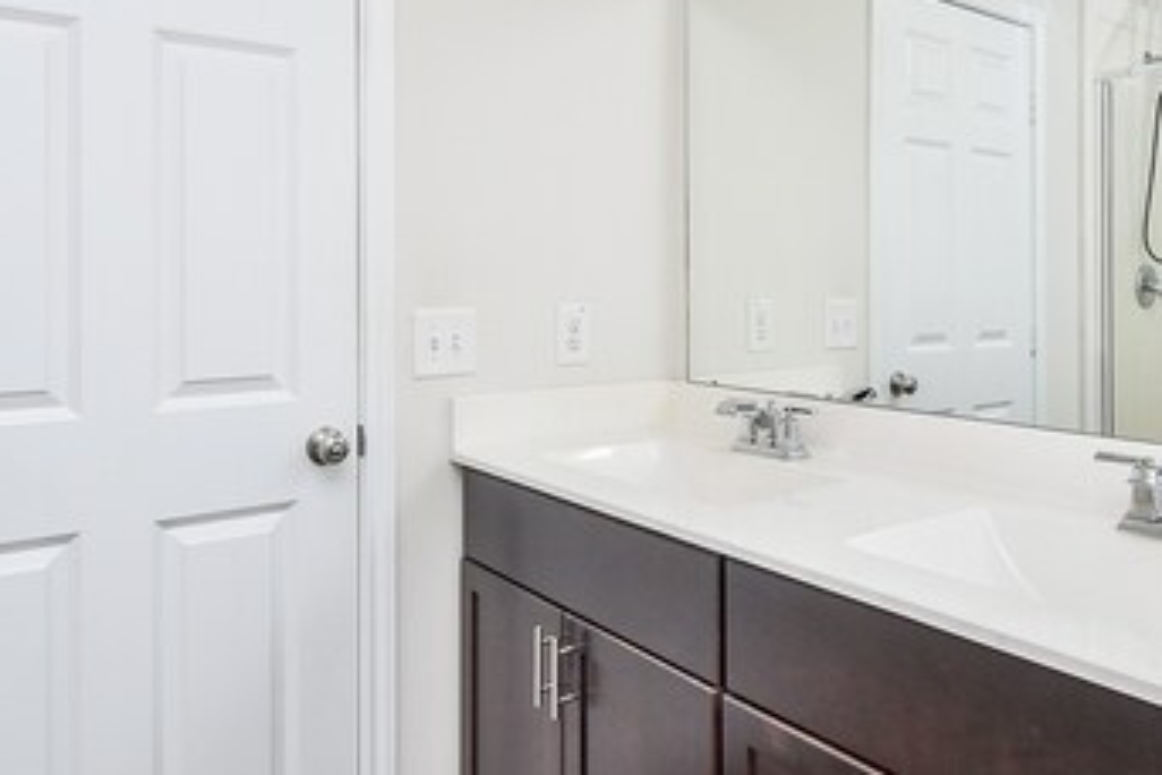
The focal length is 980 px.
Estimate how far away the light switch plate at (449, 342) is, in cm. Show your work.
Opposite edges: (445, 306), (445, 377)
Real span ≈ 13.5 cm
Apparent span = 377 - 306 = 71 px
Depth = focal length · real span / apparent span = 980 · 13.5 / 71 = 186.3 cm
